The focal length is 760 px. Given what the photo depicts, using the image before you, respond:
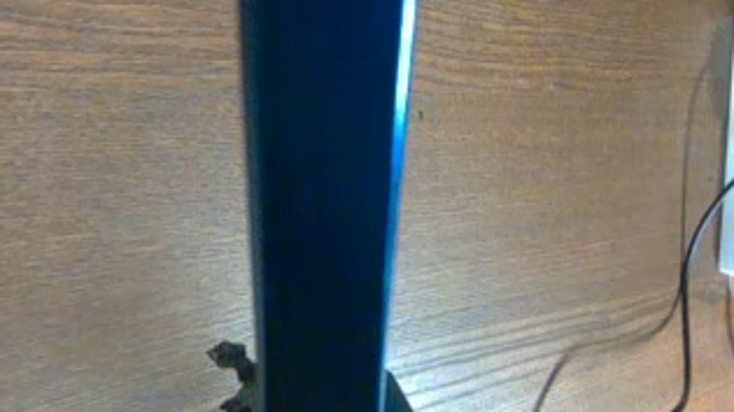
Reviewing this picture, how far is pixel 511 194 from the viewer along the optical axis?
434 millimetres

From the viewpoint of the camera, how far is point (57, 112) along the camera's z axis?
0.260 metres

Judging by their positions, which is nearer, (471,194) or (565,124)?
(471,194)

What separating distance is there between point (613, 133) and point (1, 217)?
0.378m

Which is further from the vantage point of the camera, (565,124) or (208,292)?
(565,124)

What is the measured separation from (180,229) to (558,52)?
25.8 cm

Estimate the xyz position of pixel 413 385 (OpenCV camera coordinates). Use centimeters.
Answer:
(2.4, 9.1, 40.0)

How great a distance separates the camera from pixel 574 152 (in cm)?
46.9

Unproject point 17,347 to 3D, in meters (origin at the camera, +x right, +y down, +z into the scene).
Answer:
(-0.122, 0.049, 0.263)

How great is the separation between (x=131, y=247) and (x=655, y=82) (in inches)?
15.29

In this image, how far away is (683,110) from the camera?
0.554m

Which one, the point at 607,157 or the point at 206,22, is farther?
the point at 607,157

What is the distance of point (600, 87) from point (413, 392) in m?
0.225

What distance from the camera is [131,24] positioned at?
0.896ft

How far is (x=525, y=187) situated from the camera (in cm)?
44.1

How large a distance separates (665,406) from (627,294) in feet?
0.380

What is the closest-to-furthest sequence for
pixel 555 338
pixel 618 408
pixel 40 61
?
pixel 40 61 < pixel 555 338 < pixel 618 408

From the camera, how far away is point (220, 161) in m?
0.306

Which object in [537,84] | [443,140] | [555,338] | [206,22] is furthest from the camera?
[555,338]

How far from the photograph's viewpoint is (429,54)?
37.8 centimetres

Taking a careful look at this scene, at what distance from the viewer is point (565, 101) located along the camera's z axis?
1.500 feet

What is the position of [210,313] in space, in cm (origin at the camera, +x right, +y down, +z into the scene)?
(-6.4, 4.4, 31.4)

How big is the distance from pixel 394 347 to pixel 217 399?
10.1cm
